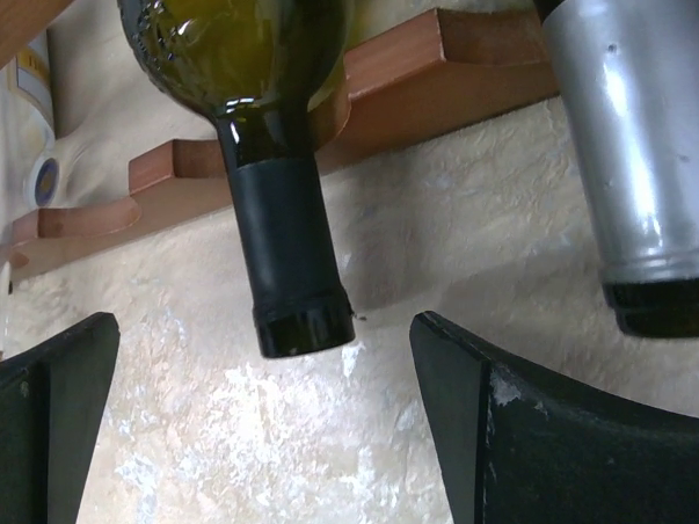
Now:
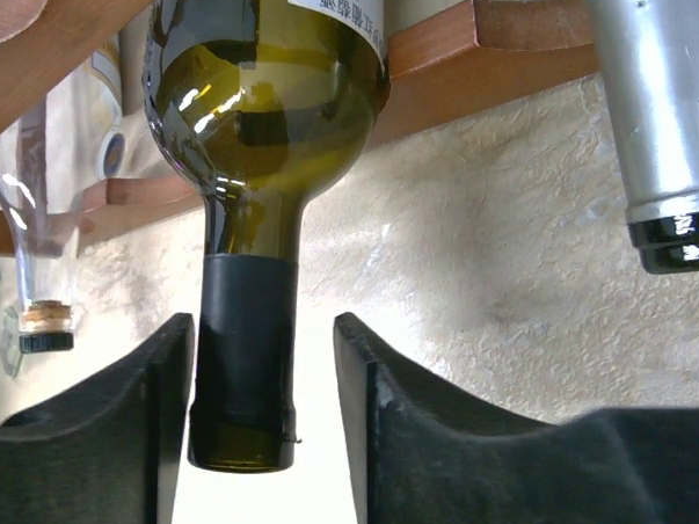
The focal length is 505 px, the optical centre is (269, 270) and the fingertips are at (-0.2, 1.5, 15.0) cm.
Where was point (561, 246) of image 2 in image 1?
[536, 275]
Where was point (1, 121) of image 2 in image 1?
out of view
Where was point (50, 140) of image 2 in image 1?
out of view
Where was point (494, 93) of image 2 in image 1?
[458, 112]
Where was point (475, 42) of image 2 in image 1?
[442, 56]
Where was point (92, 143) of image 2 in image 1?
[21, 170]
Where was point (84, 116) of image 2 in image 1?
[12, 139]
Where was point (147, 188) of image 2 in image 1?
[84, 218]
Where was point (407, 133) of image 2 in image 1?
[365, 157]
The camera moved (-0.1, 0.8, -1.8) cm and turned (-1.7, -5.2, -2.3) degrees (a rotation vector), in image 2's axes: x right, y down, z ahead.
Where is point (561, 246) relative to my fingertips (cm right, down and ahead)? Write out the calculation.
Match in image 1: (536, 275)
Lens distortion: small
With the camera's turn undone = (536, 275) rotated by (1.7, 5.2, 2.3) degrees = (598, 272)
Shift in x = 598 − 561 = 37 px
Pixels from centre = 598 − 269 = 329 px
Depth = (focal length × move right − pixels from centre × move ahead) ÷ shift = (505 × (-0.1) − 329 × (-1.8)) ÷ 37 = (-50.5 − (-592.2)) ÷ 37 = 541.7 ÷ 37 = 14.6 cm
Right of the camera = (x − centre x) × depth ÷ focal length = (561 − 269) × 14.6 ÷ 505 = 8.4 cm
Down from the camera = (y − centre y) × depth ÷ focal length = (246 − 270) × 14.6 ÷ 505 = -0.7 cm
From the fingertips = (right, down, depth) − fingertips = (8.4, -0.7, 14.6) − (-0.2, 1.5, 15.0) = (8.6, -2.2, -0.4) cm
Between the fingers? no
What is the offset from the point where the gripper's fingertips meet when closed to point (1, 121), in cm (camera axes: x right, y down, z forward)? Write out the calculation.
Match in image 1: out of view, so can't triangulate
Depth ≈ 15.2 cm
Right of the camera = (x − centre x) × depth ÷ focal length = (1 − 269) × 15.2 ÷ 505 = -8.1 cm
Down from the camera = (y − centre y) × depth ÷ focal length = (121 − 270) × 15.2 ÷ 505 = -4.5 cm
From the fingertips = (right, down, depth) − fingertips = (-8.1, -4.5, 15.2) − (-0.2, 1.5, 15.0) = (-7.9, -6.0, 0.2) cm
Between the fingers? no
